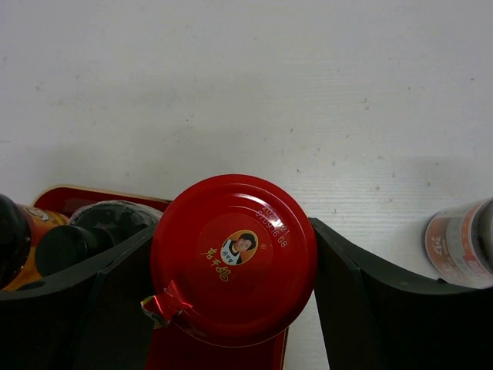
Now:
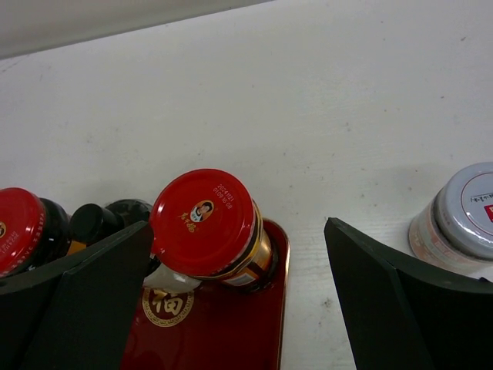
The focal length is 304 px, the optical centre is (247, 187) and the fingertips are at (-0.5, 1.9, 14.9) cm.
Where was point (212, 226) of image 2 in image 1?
[256, 273]
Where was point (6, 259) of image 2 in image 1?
out of view
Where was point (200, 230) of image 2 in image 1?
[238, 278]
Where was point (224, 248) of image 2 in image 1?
[277, 312]
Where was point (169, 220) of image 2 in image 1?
[186, 257]
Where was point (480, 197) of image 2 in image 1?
out of view
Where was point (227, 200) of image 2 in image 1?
[279, 232]
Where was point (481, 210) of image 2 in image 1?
out of view
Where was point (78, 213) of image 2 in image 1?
[49, 239]
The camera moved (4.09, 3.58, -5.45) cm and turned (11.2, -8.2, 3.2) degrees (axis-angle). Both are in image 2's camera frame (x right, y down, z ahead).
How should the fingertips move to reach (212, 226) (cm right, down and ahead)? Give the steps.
Same point in image 1: (256, 273)
Lens distortion: small
Without the rotation = (256, 273) rotated by (-11.2, 8.2, -3.2) degrees = (310, 342)
Shift in y = 342 - 226 = 116 px
Pixels from centre = 342 - 187 = 155 px
Depth = (focal length · move down - pixels from centre · move ahead) / shift = (304 · 3.58 - 155 · (-5.45)) / 116 = (1088.32 - (-844.75)) / 116 = 1933.07 / 116 = 16.7 cm
Right of the camera = (x - centre x) · depth / focal length = (212 - 247) · 16.7 / 304 = -1.9 cm
Down from the camera = (y - centre y) · depth / focal length = (226 - 187) · 16.7 / 304 = 2.1 cm
Offset = (right, down, depth) - fingertips = (-1.9, 2.1, 16.7) - (-0.5, 1.9, 14.9) = (-1.4, 0.2, 1.8) cm
Between the fingers? maybe
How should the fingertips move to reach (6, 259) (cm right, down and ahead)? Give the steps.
Same point in image 1: out of view, so can't triangulate
Estimated depth ≈ 19.8 cm
Right of the camera ≈ -16.0 cm
Down from the camera ≈ 4.7 cm
Offset = (right, down, depth) - fingertips = (-16.0, 4.7, 19.8) - (-0.5, 1.9, 14.9) = (-15.5, 2.8, 4.9) cm
Between the fingers? no
